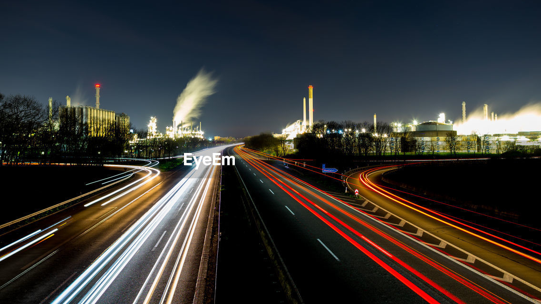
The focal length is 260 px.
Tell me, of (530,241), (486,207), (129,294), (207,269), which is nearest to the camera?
(129,294)

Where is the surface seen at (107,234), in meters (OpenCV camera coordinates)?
(-10.37, 5.33, 16.29)

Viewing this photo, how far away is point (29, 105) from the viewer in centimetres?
5158

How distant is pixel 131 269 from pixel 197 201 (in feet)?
48.4

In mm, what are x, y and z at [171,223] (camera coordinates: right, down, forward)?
(-7327, 5303, 19060)

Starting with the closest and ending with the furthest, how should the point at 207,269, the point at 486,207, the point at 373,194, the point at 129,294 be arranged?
the point at 129,294 < the point at 207,269 < the point at 486,207 < the point at 373,194

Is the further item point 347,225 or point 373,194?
point 373,194

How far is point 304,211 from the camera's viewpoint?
23.0 m

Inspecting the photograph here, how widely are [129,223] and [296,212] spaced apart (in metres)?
13.1

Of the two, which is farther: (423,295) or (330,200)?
(330,200)

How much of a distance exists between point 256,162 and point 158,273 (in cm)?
6181

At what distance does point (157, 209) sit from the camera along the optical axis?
22924 millimetres

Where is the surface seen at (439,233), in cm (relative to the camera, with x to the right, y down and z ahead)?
(1126, 553, 1775)

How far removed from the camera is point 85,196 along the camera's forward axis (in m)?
27.2

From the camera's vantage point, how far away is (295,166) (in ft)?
200

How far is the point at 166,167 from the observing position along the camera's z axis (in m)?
57.4

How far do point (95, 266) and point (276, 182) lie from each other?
28.8 metres

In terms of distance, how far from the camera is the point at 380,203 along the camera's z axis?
1054 inches

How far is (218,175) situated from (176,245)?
30.9 metres

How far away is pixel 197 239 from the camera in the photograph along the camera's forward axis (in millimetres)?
15856

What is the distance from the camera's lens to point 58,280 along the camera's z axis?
34.9 feet

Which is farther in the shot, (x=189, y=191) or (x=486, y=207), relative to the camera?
(x=189, y=191)

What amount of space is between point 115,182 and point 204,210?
21443mm
